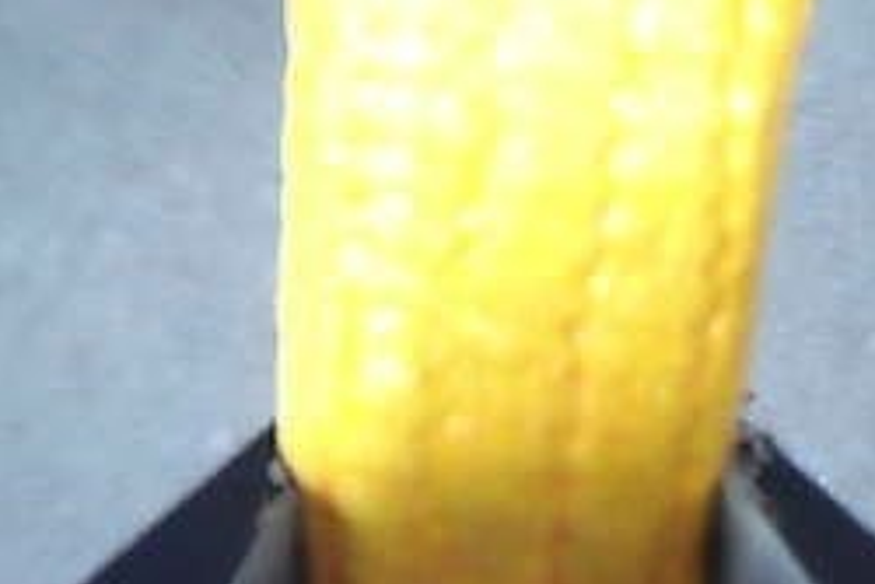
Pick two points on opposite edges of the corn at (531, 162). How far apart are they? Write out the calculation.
Physical size ≈ 3.5 cm
Opposite edges: (284, 133), (767, 190)
Apparent size = √((767 - 284)² + (190 - 133)²) = 486 px
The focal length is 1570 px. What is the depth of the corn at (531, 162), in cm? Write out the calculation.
Distance = focal length × physical size / apparent size = 1570 × 3.5 / 486 = 11.3 cm
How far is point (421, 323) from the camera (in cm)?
11.2
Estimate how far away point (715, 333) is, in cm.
11.5
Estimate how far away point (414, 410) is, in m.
0.114
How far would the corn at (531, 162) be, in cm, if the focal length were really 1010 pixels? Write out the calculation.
Distance = focal length × physical size / apparent size = 1010 × 3.5 / 486 = 7.3 cm
